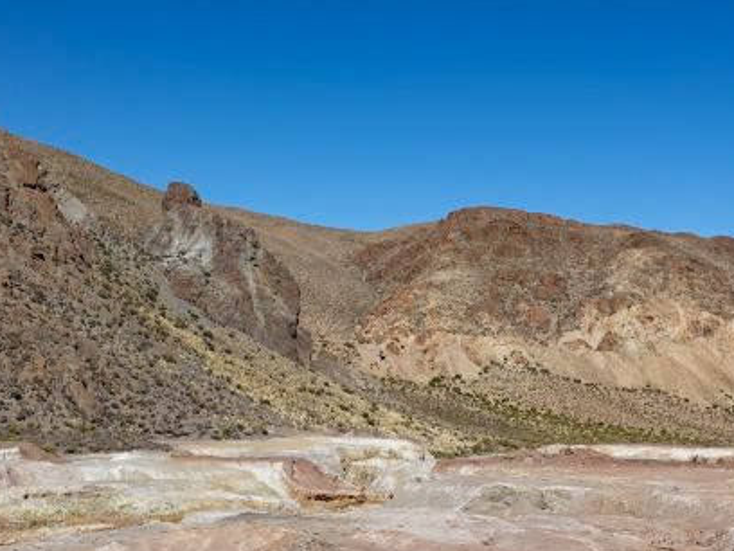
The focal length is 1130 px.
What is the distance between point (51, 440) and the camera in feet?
135

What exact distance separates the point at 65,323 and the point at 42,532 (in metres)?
28.7

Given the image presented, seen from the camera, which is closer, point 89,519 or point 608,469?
point 89,519

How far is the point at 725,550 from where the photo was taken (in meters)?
22.9

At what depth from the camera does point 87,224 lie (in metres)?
71.0

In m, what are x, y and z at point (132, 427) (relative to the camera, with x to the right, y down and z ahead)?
(-9.85, 6.40, 46.84)

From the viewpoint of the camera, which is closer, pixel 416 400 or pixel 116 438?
pixel 116 438

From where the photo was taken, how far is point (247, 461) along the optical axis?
36.0 m

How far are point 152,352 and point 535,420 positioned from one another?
35559mm

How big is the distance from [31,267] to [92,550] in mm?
37707

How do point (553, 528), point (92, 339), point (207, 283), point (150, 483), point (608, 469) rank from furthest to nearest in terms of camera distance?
point (207, 283) > point (92, 339) > point (608, 469) > point (150, 483) > point (553, 528)

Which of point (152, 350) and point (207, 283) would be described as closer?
point (152, 350)

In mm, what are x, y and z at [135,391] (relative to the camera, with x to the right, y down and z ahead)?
(-10412, 5246, 50266)

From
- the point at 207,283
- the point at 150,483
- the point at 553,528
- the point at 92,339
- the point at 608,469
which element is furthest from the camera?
the point at 207,283

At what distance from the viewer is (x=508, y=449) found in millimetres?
56097

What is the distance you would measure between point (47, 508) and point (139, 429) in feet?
62.6

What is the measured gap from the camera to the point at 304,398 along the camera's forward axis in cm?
5976

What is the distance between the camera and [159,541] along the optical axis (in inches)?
835

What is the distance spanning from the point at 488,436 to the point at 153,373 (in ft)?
82.8

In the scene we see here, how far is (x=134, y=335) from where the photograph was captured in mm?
56084

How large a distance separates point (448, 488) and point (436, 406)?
46.1 meters

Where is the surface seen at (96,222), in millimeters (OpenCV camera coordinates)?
(-17746, -3458, 72661)

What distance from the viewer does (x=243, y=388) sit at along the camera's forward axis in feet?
185
